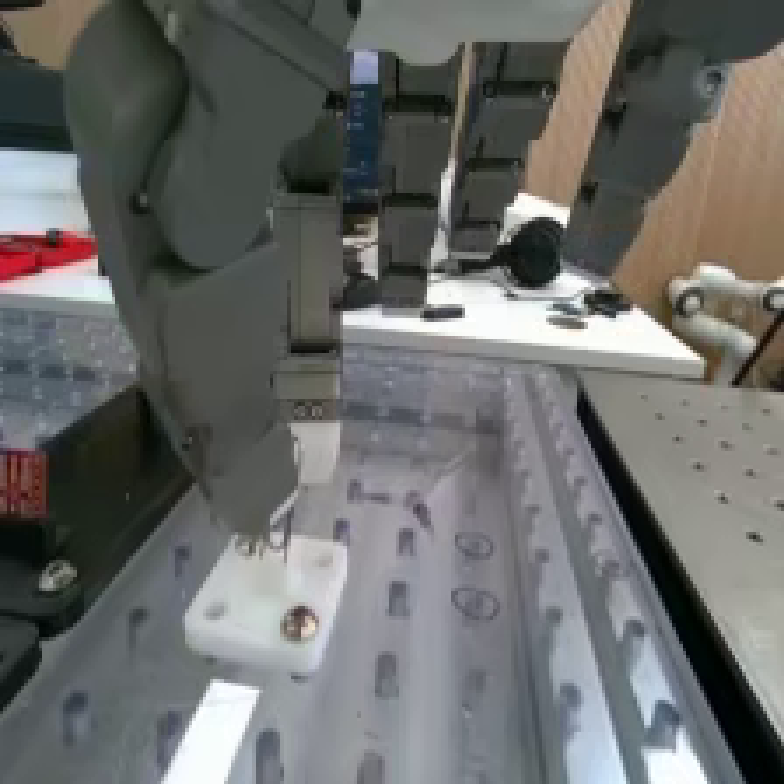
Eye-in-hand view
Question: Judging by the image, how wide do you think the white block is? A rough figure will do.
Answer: About 0.04 meters.

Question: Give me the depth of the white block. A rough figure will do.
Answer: About 0.14 meters.

